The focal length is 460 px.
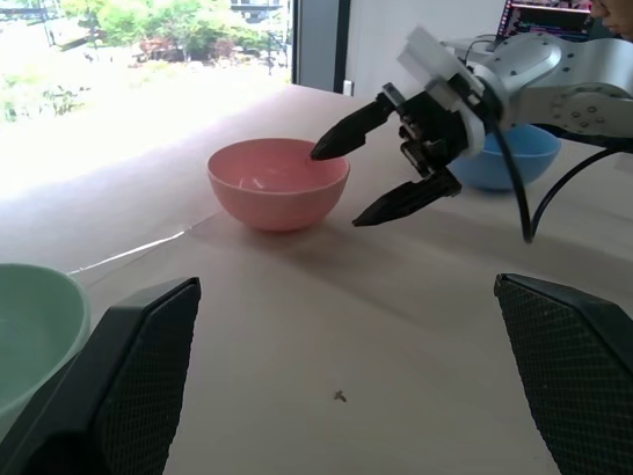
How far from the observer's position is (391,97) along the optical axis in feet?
1.13

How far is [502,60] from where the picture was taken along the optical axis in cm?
34.0

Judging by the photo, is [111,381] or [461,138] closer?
[111,381]

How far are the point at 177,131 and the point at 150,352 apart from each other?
60.2cm

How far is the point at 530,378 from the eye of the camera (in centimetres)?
8.9

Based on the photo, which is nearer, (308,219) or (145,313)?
(145,313)

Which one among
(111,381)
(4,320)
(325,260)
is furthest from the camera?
(325,260)

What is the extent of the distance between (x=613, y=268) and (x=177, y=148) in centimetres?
48.4

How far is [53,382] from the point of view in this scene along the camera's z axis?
0.06m

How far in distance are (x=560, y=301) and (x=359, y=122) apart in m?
0.30

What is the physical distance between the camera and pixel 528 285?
91 mm

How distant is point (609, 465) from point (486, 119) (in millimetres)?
295

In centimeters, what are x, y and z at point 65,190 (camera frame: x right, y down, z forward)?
(-26.0, -4.9, 46.8)

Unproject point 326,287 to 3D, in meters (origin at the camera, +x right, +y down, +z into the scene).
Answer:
(0.007, 0.038, 0.343)

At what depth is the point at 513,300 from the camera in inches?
3.80

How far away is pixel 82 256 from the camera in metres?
0.36

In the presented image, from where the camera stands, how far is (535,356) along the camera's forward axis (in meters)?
0.09

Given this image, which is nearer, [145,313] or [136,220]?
[145,313]

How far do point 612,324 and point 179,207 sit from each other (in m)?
0.41

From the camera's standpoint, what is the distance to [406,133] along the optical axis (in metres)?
0.35

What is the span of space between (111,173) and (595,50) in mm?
464

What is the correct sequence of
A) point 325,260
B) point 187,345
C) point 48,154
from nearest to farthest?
1. point 187,345
2. point 325,260
3. point 48,154

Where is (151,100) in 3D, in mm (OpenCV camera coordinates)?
(-272, -226, 752)
